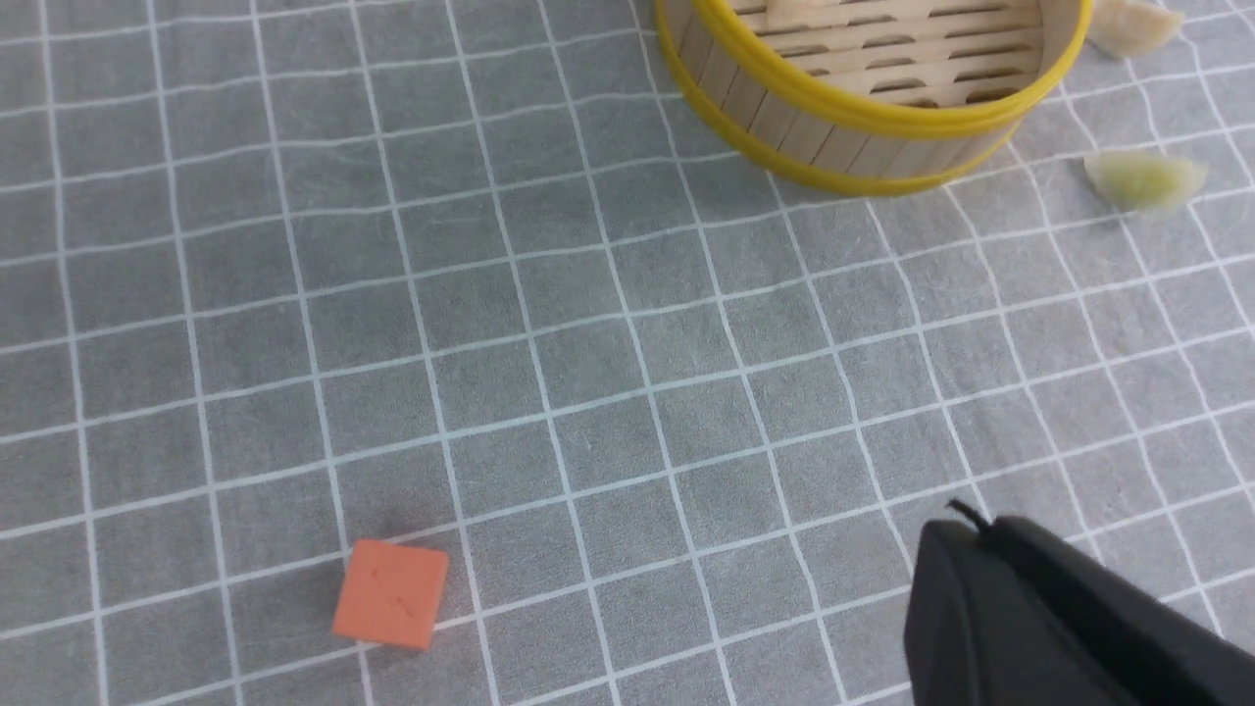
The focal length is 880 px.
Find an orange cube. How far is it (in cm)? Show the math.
Pixel: (389, 594)
Edges: (342, 586), (440, 602)
Size in pixels = √((440 - 342)² + (602 - 586)²) = 99 px
True size ≈ 3.7 cm
Depth = focal length · true size / size in pixels = 880 · 3.7 / 99 = 32.9 cm
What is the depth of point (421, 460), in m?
0.39
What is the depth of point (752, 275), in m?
0.45
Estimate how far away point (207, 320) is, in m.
0.40
